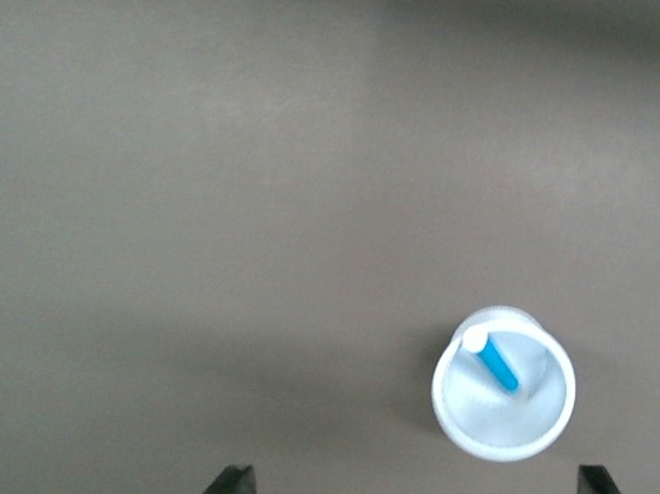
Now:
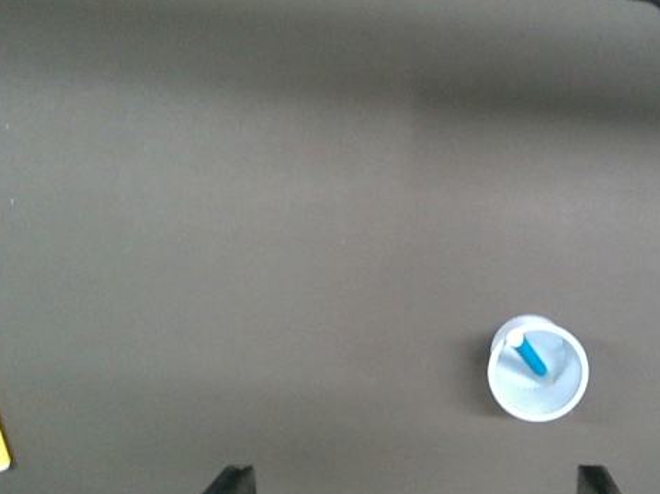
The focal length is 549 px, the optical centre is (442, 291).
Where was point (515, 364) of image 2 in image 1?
[475, 372]
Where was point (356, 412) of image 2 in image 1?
[265, 410]
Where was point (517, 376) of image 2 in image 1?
[479, 387]
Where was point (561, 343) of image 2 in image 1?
[542, 351]
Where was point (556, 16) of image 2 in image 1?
out of view
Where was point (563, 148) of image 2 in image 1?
[577, 87]
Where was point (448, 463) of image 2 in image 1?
[379, 488]
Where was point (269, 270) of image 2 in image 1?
[167, 209]
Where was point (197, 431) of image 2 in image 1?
[56, 410]
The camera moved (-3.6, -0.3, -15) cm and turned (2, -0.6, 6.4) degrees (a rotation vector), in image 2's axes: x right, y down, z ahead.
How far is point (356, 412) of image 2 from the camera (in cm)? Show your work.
In image 1: (265, 410)
Lens distortion: small
Without the rotation = (265, 410) rotated by (-2, 0.6, -6.4) degrees = (285, 449)
Disparity in x = 285 − 356 = -71 px
Pixels from centre = 285 − 442 = -157 px
Depth = (focal length × move right − pixels from centre × move ahead) ÷ disparity = (549 × (-3.6) − (-157) × (-15)) ÷ (-71) = (-1976.4 − 2355) ÷ (-71) = -4331.4 ÷ (-71) = 61.0 cm
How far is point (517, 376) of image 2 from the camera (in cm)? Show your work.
In image 1: (479, 387)
Lens distortion: small
Without the rotation = (479, 387) rotated by (-2, 0.6, -6.4) degrees = (497, 402)
Disparity in y = 402 − 376 = 26 px
Pixels from centre = 402 − 291 = 111 px
Depth = (focal length × move down − pixels from centre × move ahead) ÷ disparity = (549 × (-0.3) − 111 × (-15)) ÷ 26 = (-164.7 − (-1665)) ÷ 26 = 1500.3 ÷ 26 = 57.7 cm
